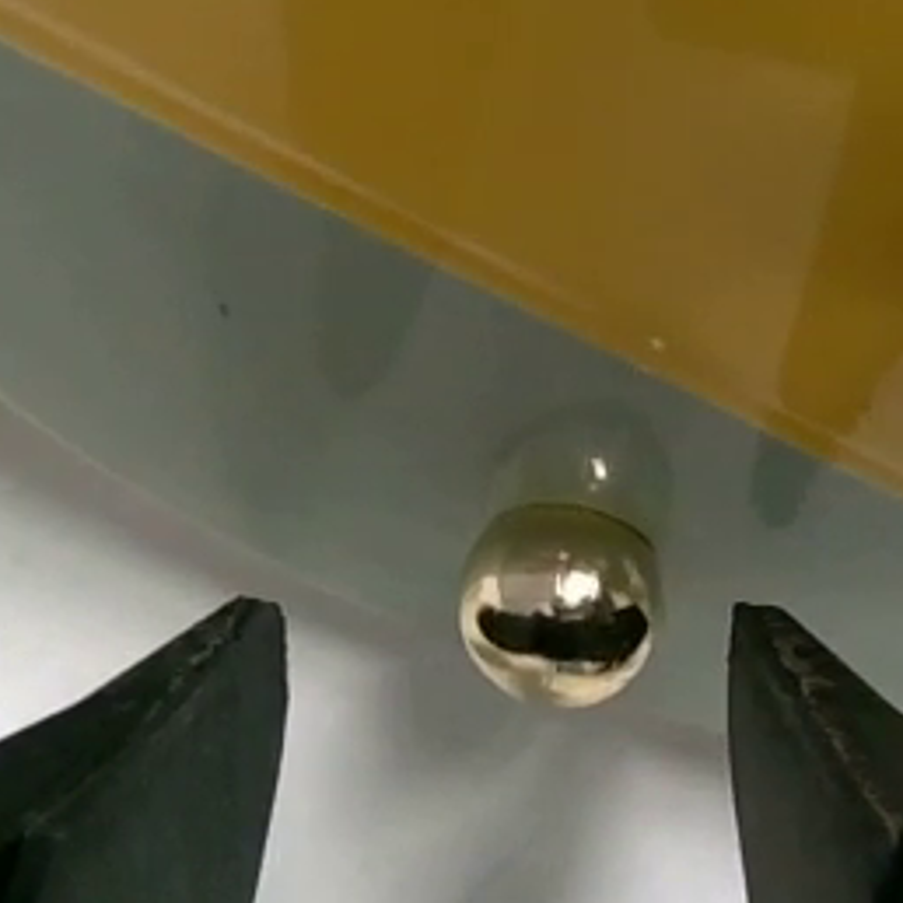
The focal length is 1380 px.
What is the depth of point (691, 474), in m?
0.134
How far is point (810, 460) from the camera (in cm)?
13.0
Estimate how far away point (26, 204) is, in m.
0.121
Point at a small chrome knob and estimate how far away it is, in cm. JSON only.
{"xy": [558, 586], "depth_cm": 14.1}
